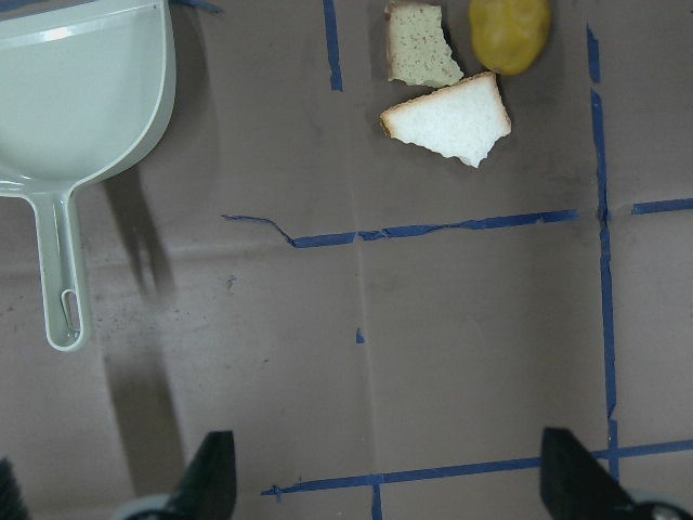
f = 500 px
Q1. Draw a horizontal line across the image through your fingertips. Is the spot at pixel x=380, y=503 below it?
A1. Yes.

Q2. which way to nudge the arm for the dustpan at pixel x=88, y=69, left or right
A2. Left.

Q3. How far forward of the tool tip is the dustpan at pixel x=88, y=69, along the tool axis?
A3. About 0.313 metres, forward only.

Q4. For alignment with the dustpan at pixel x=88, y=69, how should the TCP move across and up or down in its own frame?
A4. It's 0.247 metres left and 0.195 metres up.

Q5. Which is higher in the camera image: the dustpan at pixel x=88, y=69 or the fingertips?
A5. In the camera image, the dustpan at pixel x=88, y=69 appears higher than the fingertips.

